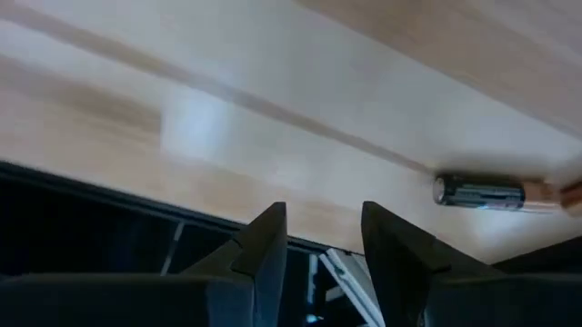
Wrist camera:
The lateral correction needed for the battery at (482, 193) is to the right.
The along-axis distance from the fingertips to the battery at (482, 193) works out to 2.5 cm.
